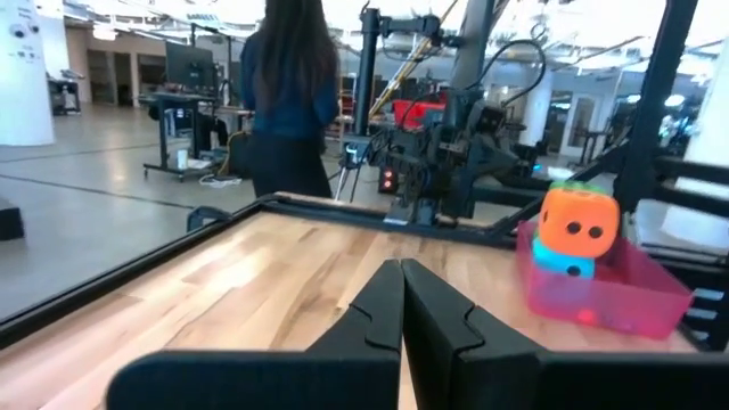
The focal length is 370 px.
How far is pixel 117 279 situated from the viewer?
1.541 feet

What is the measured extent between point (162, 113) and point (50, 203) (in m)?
1.434

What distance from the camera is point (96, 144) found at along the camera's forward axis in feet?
17.601

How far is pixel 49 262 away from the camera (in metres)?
2.331

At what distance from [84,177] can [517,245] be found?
500.3 centimetres

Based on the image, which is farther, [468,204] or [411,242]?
[468,204]

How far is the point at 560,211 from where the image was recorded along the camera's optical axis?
1.619ft

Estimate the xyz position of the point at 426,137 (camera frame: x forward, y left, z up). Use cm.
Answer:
(74.6, -11.9, 14.4)

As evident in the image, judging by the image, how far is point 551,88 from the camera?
4.774 m

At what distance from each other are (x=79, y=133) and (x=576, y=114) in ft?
23.524

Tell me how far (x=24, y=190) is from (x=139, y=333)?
14.687 feet

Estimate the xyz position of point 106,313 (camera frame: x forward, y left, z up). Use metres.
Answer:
(0.414, 0.296, -0.120)

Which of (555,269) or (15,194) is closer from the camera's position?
(555,269)

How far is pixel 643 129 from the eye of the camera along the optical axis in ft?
2.093

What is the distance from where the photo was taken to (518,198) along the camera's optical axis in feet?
3.409

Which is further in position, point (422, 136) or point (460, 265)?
point (422, 136)

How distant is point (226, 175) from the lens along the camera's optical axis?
4.729m

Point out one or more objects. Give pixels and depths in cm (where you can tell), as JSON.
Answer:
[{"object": "teal die", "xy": [565, 264], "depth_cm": 51.3}, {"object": "person", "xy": [288, 108]}]
